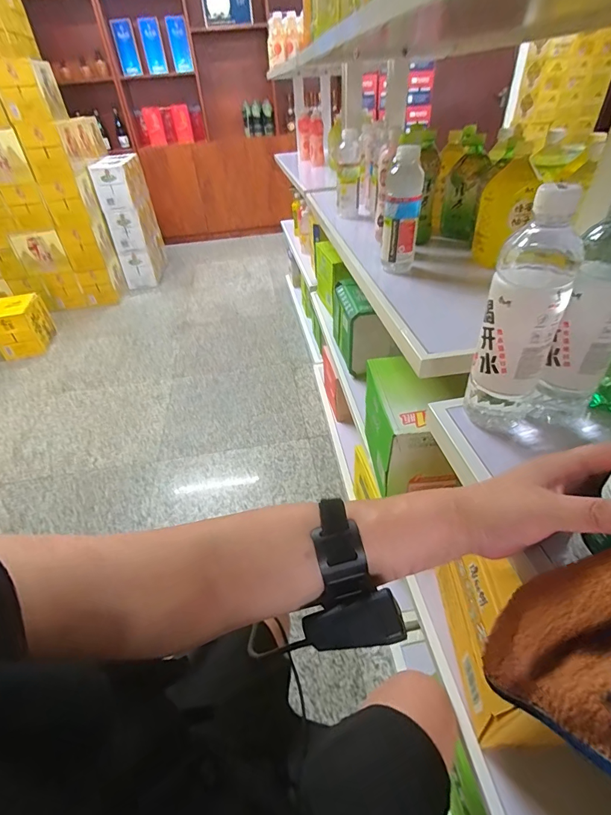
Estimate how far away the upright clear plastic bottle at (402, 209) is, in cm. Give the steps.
Edge pixels: (409, 144), (394, 273)
Actual size ≈ 24.3 cm
Size in pixels = √((409 − 394)² + (273 − 144)²) = 130 px
Focal length ≈ 400 px
Distance from the camera = focal length × actual size ÷ size in pixels = 400 × 24.3 ÷ 130 = 74.8 cm
